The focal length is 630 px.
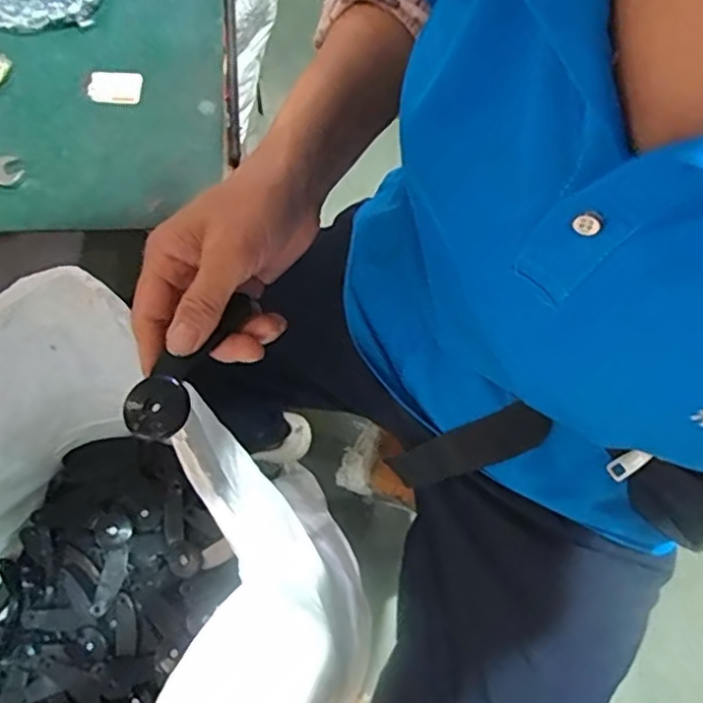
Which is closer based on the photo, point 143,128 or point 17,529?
point 143,128

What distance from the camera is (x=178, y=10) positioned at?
0.55 m

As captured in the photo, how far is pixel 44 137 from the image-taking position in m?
0.51

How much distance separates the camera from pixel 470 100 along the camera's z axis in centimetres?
25.5

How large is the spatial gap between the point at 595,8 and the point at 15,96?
19.59 inches

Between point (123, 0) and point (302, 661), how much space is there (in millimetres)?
580

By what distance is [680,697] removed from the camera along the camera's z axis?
1021mm

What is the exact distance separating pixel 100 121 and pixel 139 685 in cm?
47.9

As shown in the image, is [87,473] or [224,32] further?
[87,473]

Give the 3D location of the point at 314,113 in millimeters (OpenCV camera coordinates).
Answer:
(-21, -132, 351)

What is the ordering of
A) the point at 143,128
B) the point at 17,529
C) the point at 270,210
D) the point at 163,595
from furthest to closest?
the point at 17,529 > the point at 163,595 > the point at 143,128 > the point at 270,210

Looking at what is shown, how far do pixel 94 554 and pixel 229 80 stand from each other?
17.49 inches

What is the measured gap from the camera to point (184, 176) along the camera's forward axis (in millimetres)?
507

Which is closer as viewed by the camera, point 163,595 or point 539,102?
point 539,102

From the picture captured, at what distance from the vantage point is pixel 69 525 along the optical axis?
0.61 metres

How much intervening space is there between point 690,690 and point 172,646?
2.958 feet

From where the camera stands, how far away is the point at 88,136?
512 mm

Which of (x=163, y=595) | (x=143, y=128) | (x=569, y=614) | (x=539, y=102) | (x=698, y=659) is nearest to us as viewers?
(x=539, y=102)

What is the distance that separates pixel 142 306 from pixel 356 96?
17.2 cm

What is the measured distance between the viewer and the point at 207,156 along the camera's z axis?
0.51 m

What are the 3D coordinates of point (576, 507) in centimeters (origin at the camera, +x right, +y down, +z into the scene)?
(15.3, 10.6, 42.7)

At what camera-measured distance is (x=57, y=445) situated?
600mm

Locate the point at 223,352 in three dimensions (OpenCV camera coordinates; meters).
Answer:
(-0.069, 0.001, 0.342)
